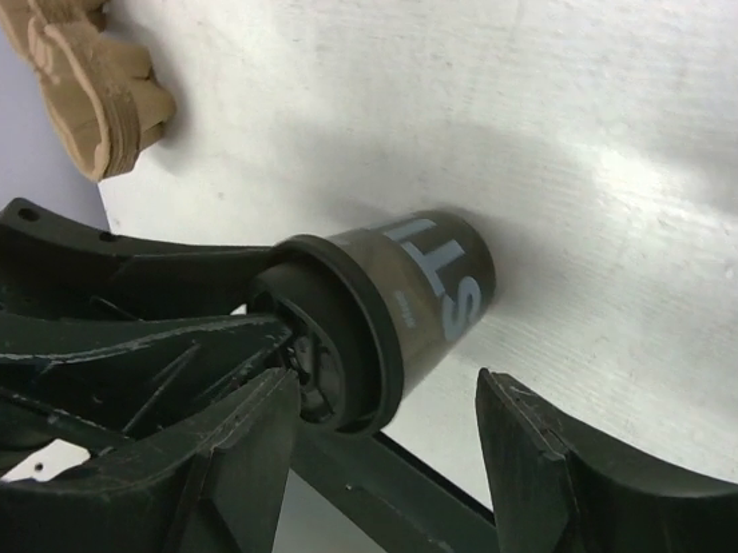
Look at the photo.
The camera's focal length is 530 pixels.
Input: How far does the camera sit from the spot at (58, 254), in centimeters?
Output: 23.2 cm, roughly.
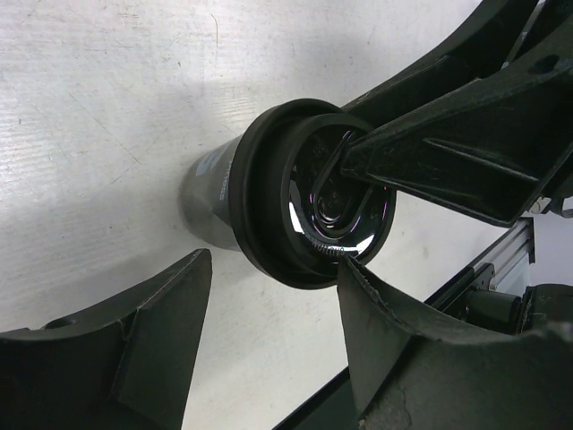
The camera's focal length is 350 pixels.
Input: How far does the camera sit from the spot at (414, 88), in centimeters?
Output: 17.1 cm, roughly.
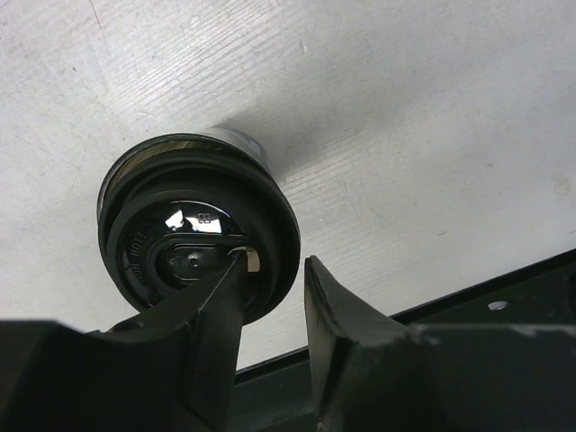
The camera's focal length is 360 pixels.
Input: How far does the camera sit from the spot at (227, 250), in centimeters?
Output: 14.4 cm, roughly.
